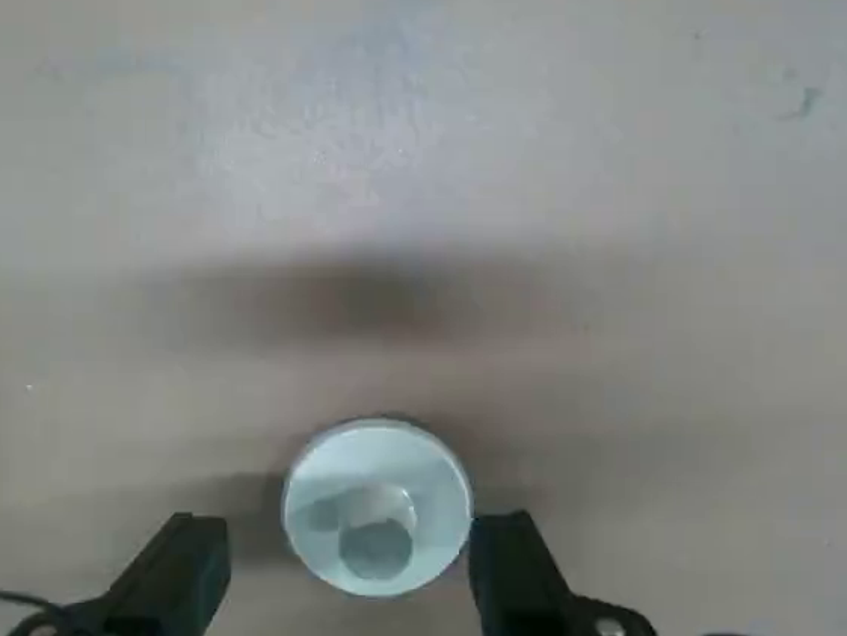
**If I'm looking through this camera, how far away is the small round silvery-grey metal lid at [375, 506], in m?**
Around 0.185 m

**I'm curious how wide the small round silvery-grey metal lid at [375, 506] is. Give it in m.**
Around 0.061 m

